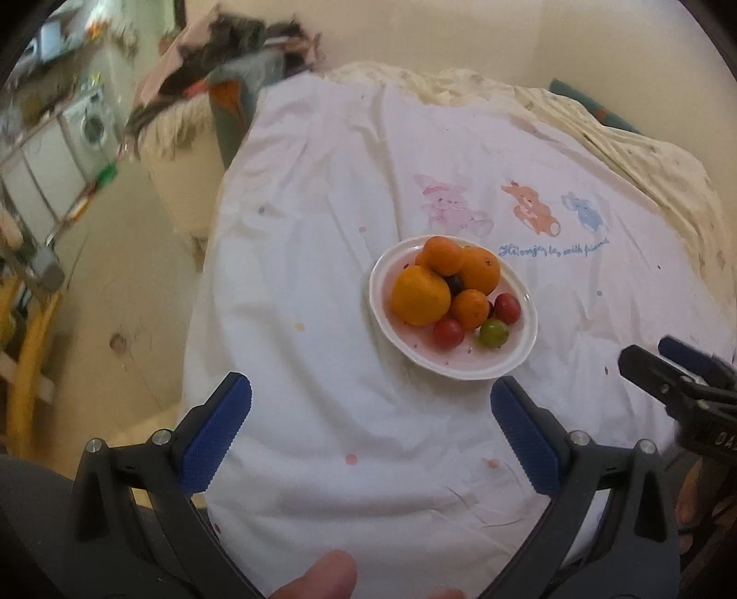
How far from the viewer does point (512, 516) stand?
6.52 inches

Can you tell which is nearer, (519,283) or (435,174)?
(519,283)

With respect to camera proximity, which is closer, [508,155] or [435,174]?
[435,174]

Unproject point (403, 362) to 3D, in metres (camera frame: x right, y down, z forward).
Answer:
(0.032, 0.064, 0.266)

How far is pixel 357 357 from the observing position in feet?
0.841

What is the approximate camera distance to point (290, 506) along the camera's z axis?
0.169 meters

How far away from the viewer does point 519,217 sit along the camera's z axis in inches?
16.38

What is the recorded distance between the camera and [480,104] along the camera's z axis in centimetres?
78.6

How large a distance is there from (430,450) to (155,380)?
34.48 inches

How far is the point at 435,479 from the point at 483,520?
0.060 m

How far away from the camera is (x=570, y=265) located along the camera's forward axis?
36.5cm

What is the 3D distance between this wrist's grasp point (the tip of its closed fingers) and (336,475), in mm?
128

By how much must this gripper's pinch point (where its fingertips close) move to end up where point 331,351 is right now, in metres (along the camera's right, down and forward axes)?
(-0.035, 0.016, 0.123)

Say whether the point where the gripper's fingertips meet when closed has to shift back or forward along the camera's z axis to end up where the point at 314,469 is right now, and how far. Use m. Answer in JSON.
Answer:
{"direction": "forward", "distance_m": 0.063}

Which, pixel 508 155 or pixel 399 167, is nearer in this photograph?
pixel 399 167

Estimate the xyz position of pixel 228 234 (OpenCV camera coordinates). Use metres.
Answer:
(-0.187, -0.081, 0.334)

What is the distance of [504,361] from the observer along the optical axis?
258 millimetres

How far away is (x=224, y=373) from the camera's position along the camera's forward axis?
9.11 inches

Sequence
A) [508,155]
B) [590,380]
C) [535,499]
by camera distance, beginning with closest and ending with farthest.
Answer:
1. [535,499]
2. [590,380]
3. [508,155]

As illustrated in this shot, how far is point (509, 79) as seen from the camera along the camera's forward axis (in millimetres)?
1179

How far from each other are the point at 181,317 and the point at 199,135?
1.929 feet

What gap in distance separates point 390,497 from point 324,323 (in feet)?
0.555

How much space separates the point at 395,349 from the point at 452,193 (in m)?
0.299

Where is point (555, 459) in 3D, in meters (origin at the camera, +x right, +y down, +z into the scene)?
(0.051, 0.045, 0.056)

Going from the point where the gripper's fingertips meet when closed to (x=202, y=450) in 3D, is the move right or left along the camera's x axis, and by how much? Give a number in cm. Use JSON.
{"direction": "left", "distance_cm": 5.0}

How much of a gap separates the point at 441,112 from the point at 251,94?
0.540 m

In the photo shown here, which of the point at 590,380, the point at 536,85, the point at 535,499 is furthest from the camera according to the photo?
the point at 536,85
